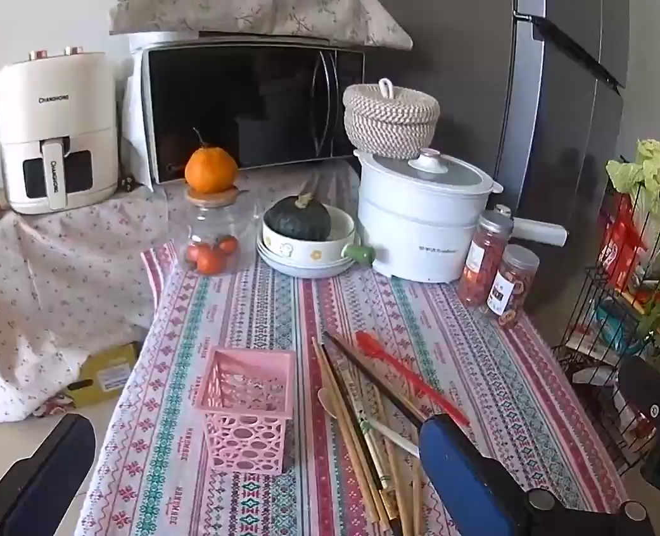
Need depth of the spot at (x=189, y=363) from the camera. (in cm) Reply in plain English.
About 44.4 centimetres from the camera.
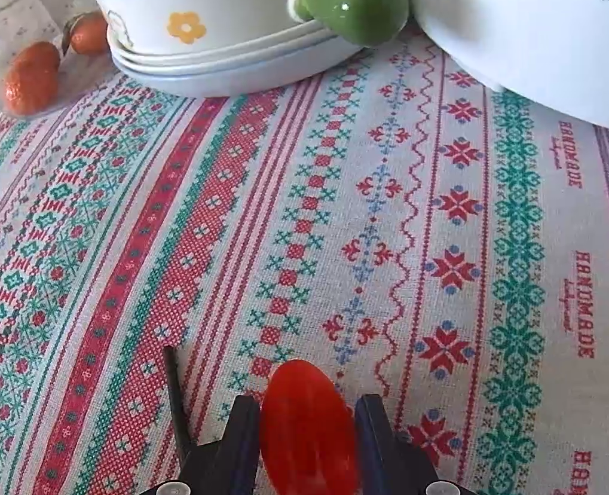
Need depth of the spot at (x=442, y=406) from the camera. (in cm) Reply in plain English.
About 12.3 centimetres from the camera.
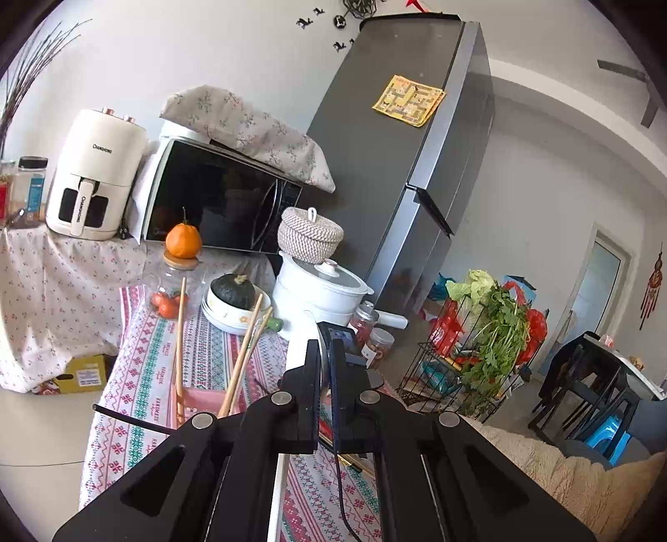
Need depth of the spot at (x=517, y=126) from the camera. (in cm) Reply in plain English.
About 225.6 centimetres from the camera.
